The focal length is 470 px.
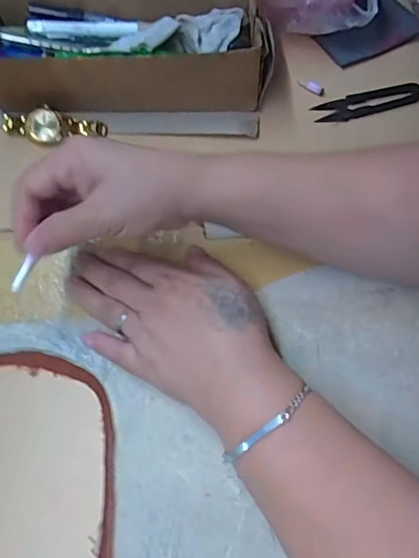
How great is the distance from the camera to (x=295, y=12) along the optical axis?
0.412 metres

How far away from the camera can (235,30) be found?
38.1 cm

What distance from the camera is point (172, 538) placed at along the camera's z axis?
0.858ft

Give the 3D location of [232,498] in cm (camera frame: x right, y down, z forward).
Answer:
(1.4, 12.6, 27.1)

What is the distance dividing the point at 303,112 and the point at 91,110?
0.183 metres

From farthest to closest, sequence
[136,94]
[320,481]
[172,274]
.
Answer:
[136,94]
[172,274]
[320,481]

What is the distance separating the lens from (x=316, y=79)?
422 mm

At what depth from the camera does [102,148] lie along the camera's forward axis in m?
0.268

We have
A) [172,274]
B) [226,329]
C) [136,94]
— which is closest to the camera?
[226,329]

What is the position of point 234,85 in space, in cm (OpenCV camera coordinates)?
(2.2, -15.8, 38.5)

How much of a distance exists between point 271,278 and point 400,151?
12.1 cm

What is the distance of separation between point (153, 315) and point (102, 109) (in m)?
0.207

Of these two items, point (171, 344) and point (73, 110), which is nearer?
point (171, 344)

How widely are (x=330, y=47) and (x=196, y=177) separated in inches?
9.93

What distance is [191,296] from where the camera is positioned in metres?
0.289

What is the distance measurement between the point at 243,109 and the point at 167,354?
238 millimetres

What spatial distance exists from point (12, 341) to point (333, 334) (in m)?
0.211

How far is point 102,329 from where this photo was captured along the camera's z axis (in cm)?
31.6

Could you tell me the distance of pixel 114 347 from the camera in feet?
1.005

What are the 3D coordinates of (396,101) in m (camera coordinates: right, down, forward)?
(0.167, -0.157, 0.403)

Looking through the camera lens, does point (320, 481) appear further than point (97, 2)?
No

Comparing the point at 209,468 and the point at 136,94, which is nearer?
the point at 209,468

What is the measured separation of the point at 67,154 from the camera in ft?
0.878
